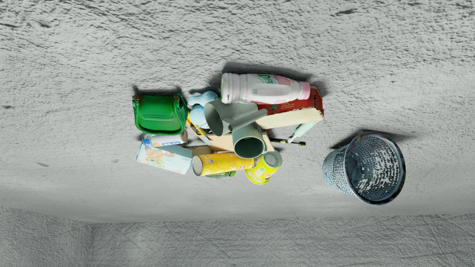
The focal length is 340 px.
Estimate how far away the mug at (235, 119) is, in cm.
78.9
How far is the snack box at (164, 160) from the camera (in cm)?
113.9
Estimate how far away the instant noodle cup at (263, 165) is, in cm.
124.0
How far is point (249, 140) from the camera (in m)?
0.897
